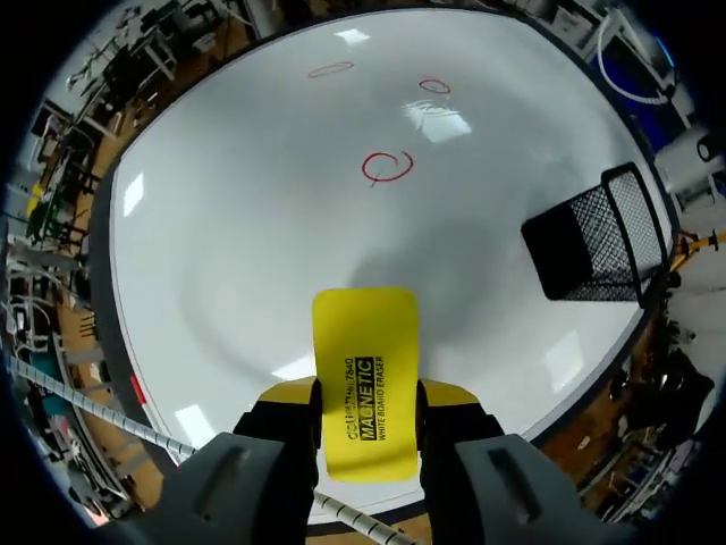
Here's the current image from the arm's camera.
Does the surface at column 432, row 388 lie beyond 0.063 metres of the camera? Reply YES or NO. YES
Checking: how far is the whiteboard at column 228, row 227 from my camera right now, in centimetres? Approximately 17.4 centimetres
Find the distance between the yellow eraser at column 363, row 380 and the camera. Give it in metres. Approximately 0.095 metres
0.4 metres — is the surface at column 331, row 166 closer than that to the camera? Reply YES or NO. YES
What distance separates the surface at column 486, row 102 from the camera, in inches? Approximately 7.0 inches
